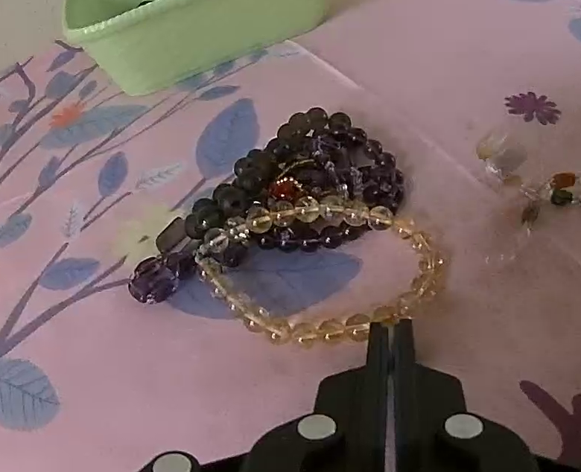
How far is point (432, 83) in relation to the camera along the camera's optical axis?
0.683 feet

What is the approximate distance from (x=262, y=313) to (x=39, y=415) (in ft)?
0.29

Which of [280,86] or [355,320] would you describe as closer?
[355,320]

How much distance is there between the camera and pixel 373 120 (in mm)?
195

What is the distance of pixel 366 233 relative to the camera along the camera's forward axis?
6.12 inches

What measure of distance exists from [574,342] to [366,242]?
0.249 feet

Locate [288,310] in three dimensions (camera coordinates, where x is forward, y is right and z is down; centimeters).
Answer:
(14.1, -0.1, 2.3)

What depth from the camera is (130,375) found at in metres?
0.14

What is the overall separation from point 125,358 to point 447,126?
157mm

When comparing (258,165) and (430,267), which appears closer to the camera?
(430,267)

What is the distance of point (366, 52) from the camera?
237 mm

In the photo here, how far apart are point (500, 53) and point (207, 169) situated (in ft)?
0.56

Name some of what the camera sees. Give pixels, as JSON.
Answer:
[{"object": "amber-yellow translucent bead bracelet", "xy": [355, 270]}]

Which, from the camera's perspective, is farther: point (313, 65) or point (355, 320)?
point (313, 65)

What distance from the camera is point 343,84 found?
0.713 ft

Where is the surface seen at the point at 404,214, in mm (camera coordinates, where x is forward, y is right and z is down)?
(158, 40, -7)

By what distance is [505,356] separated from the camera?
0.387 ft

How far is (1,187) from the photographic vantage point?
219mm
